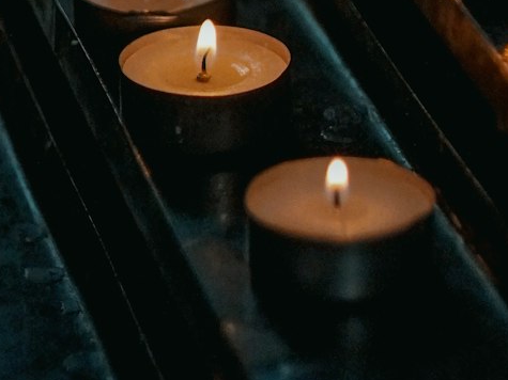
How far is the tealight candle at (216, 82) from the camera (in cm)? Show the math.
Edges: (120, 89), (287, 89)
Actual size ≈ 3.5 cm
Size in pixels = 287 − 120 = 167 px
Focal length ≈ 3670 px
Depth = focal length × actual size / size in pixels = 3670 × 3.5 / 167 = 76.9 cm
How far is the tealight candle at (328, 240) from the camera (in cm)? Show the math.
Edges: (244, 207), (436, 207)
Actual size ≈ 3.9 cm
Size in pixels = 436 − 244 = 192 px
Depth = focal length × actual size / size in pixels = 3670 × 3.9 / 192 = 74.5 cm
